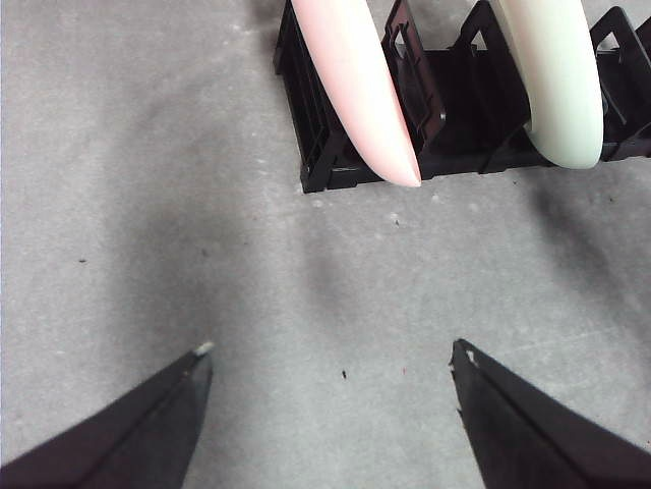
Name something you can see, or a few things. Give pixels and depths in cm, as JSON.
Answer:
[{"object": "tabletop", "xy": [154, 204], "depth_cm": 31.7}]

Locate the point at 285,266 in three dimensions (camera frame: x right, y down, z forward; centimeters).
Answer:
(-3.4, 1.5, 32.7)

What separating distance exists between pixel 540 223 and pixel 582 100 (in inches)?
5.88

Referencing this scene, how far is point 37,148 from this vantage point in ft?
1.016

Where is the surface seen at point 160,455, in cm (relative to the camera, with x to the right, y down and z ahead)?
(-3.5, 4.3, 9.4)

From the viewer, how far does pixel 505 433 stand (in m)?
0.091

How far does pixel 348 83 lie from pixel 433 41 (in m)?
0.248

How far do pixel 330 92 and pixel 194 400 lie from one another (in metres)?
0.190

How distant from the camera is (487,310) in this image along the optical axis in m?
0.355

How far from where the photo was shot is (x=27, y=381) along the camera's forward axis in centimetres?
26.4

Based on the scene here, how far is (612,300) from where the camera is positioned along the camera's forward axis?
38.8 cm

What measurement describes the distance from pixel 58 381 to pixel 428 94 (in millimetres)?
293

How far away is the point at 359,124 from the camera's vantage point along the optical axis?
0.837ft

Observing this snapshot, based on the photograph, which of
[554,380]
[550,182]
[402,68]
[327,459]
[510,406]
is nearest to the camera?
[510,406]

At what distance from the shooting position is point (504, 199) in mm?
397

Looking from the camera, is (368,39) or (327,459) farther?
(327,459)

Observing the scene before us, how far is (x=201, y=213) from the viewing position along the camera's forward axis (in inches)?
12.74

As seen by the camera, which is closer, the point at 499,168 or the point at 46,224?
the point at 46,224
